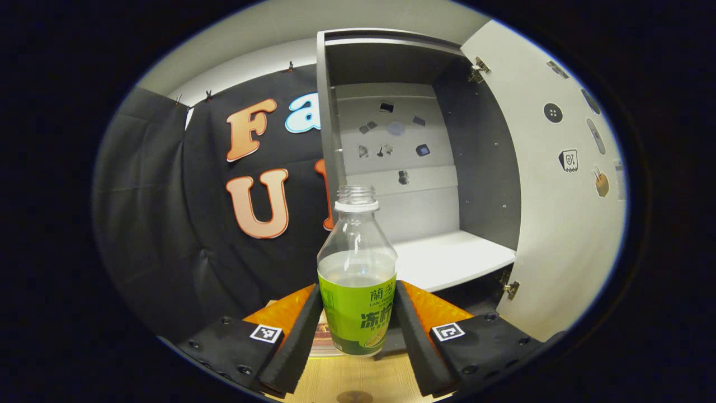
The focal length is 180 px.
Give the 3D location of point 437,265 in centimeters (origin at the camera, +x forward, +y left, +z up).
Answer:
(32.6, -17.1, -15.3)

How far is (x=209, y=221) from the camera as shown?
71.3cm

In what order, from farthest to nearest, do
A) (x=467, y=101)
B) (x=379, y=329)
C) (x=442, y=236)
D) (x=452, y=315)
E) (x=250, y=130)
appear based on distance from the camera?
1. (x=250, y=130)
2. (x=442, y=236)
3. (x=467, y=101)
4. (x=379, y=329)
5. (x=452, y=315)

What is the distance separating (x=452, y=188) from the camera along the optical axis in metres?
0.52

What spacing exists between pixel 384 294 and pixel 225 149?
99.4cm

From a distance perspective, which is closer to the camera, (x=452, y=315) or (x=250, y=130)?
(x=452, y=315)

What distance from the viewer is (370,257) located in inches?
4.46

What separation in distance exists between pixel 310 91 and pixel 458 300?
114.1 cm

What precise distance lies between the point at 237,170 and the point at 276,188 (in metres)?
0.25

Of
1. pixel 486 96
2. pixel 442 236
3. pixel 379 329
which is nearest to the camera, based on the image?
pixel 379 329

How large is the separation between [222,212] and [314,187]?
1.796ft

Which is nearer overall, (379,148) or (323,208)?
(379,148)

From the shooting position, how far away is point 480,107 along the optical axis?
1.026 feet

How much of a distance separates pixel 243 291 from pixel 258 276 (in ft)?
0.61

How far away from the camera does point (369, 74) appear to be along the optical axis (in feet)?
1.42

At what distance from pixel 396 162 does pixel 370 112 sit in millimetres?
206

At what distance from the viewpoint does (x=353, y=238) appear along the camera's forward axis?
0.389 feet

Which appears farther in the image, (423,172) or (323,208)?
(323,208)

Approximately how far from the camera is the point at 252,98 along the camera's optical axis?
0.69 m

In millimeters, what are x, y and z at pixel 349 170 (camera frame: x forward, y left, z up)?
(522, 18, 105)

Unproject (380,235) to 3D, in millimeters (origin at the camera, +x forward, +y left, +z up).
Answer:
(125, -17, -27)

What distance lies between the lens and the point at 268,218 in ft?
2.42

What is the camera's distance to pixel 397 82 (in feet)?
1.63
